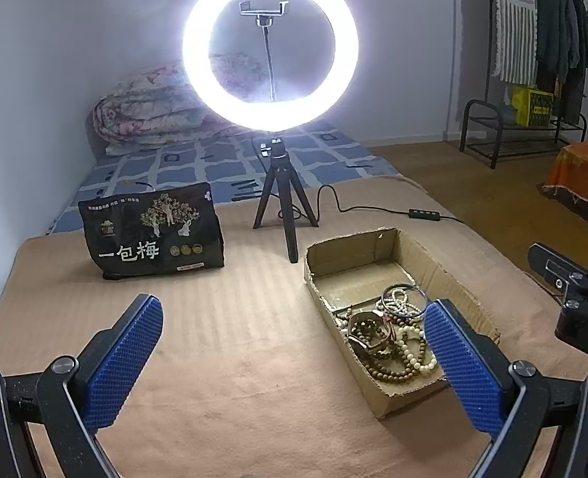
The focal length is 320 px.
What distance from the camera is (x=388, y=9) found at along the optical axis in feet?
4.806

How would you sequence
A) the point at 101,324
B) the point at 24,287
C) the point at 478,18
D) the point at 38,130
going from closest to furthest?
the point at 101,324 < the point at 24,287 < the point at 38,130 < the point at 478,18

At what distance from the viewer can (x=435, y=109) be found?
1.940m

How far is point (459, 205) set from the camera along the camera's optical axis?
4.398 ft

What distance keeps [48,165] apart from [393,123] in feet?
6.260

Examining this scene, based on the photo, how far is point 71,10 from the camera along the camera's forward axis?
2.332ft

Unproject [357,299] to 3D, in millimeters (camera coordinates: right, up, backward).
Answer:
(91, -87, -448)

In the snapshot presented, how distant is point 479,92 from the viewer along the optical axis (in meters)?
1.952

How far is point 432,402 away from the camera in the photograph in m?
0.311

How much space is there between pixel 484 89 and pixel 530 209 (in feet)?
4.093

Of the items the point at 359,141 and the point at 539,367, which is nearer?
the point at 539,367

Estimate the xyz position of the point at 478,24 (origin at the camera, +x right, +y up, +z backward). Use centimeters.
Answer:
(136.2, 151.4, -163.4)

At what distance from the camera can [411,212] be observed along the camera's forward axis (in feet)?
2.101

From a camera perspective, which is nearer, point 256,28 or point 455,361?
point 455,361

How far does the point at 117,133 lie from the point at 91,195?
34.1 cm

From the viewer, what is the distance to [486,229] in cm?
117.1

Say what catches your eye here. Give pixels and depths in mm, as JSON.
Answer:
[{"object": "jewelry", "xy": [388, 340], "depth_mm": 361}]

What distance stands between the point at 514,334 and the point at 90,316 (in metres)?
0.642
